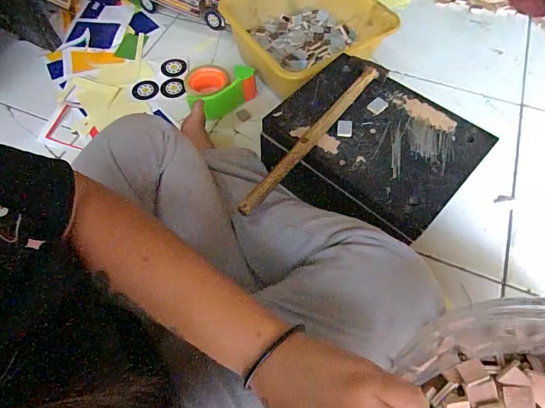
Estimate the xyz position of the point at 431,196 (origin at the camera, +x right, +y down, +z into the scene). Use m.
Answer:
(0.210, -0.010, 0.482)

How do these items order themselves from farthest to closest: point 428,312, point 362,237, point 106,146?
1. point 106,146
2. point 362,237
3. point 428,312

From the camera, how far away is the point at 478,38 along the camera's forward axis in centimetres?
84.3

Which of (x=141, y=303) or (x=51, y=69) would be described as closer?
(x=141, y=303)

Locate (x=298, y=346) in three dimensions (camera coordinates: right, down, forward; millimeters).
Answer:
(17, 99, 243)

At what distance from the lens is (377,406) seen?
0.211 meters

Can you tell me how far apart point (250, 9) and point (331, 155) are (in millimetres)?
452

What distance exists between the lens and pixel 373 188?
49.5 cm

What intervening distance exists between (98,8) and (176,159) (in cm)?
66.9

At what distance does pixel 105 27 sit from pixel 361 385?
951 mm

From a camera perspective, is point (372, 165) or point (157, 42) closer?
point (372, 165)

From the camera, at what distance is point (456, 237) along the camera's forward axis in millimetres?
593

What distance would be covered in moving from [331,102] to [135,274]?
41.0 centimetres

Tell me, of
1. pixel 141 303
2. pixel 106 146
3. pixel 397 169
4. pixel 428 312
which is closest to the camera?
pixel 141 303

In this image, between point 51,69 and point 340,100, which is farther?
point 51,69

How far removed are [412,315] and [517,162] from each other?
20.14 inches

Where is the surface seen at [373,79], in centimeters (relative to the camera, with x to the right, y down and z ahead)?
(15.7, -19.6, 56.5)

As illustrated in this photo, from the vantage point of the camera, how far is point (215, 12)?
774 mm

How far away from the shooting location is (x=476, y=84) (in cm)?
76.5

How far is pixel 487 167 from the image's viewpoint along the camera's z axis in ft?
2.134

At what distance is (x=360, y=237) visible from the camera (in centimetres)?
37.1

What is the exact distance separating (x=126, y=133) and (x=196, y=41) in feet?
1.471

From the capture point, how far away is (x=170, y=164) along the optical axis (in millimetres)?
462
